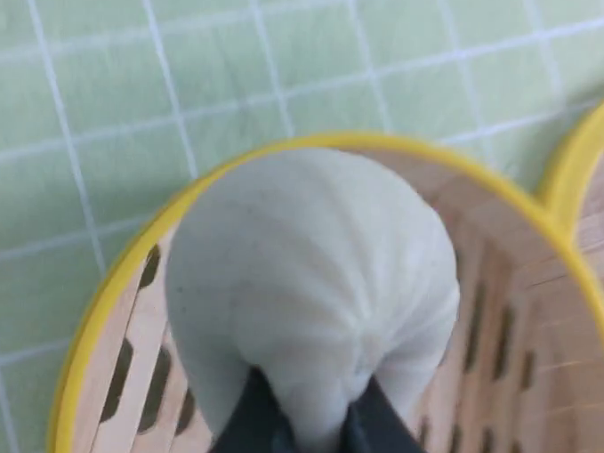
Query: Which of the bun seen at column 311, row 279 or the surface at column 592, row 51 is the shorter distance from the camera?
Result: The bun seen at column 311, row 279
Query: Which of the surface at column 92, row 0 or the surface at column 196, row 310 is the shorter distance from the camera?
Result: The surface at column 196, row 310
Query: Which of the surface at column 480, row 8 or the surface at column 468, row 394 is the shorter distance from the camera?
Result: The surface at column 468, row 394
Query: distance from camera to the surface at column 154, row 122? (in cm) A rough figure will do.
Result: 37 cm
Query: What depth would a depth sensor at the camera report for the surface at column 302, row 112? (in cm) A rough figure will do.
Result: 39 cm
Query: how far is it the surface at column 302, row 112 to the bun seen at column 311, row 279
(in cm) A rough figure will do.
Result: 28 cm
